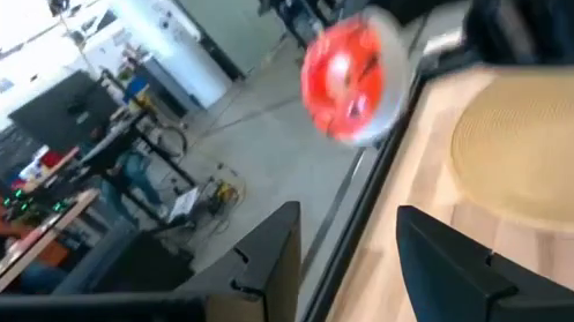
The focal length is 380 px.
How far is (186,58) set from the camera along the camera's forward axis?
5296mm

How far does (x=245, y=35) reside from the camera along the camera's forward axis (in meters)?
5.41

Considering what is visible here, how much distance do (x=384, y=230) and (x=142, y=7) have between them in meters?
5.27

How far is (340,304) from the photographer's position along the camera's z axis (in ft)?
1.63

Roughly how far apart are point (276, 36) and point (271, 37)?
0.07m

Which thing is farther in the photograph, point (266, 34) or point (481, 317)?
point (266, 34)

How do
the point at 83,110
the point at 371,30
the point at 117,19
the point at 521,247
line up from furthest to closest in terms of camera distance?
the point at 117,19, the point at 83,110, the point at 521,247, the point at 371,30

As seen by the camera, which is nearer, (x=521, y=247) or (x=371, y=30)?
(x=371, y=30)

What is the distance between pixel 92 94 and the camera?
11.241ft

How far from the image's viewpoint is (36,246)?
8.663ft

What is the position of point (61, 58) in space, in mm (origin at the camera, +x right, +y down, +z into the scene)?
(-2634, -1211, 4581)

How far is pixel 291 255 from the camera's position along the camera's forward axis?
0.08m

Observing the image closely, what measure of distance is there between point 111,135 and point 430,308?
3682 mm

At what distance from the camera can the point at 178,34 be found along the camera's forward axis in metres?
5.19

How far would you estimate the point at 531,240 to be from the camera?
1.281 feet

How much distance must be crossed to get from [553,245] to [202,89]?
5.42 metres

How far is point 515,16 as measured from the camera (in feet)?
0.52

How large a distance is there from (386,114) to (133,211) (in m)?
3.79

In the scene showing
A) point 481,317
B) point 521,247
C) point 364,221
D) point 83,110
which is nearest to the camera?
point 481,317

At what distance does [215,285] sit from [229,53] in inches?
221.55

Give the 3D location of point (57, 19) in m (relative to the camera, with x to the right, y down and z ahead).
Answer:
(-2.681, -1.668, 4.560)

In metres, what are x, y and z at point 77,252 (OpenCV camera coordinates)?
(-1.646, 0.721, 3.107)

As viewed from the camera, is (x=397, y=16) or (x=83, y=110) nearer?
(x=397, y=16)
